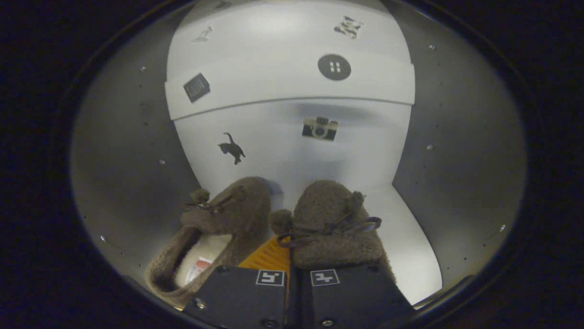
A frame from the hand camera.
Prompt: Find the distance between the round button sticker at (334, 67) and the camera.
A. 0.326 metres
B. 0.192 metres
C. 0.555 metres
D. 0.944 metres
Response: A

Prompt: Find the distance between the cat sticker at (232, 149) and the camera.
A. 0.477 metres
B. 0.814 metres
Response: A

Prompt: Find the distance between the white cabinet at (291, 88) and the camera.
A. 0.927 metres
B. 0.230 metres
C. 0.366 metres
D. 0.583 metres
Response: C

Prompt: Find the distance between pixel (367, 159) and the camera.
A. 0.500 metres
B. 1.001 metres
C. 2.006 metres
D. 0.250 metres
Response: A

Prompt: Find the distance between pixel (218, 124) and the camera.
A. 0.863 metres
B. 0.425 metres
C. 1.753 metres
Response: B

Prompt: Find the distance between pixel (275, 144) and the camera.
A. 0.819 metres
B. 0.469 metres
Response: B

